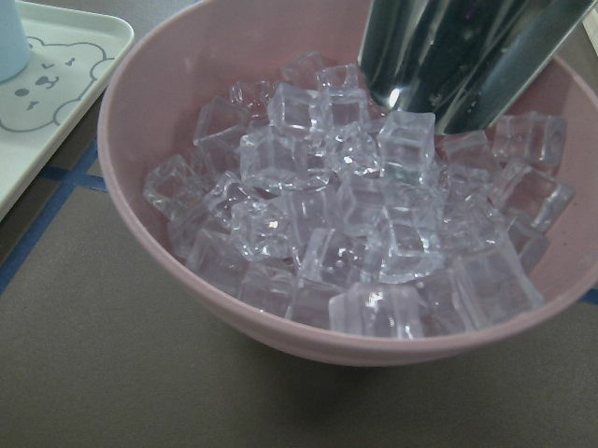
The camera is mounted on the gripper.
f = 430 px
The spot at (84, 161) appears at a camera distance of 27.1 centimetres.
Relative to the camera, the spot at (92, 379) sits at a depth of 19.6 centimetres.
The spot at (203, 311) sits 21.8 centimetres from the camera.
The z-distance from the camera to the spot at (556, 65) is 19.6 centimetres.
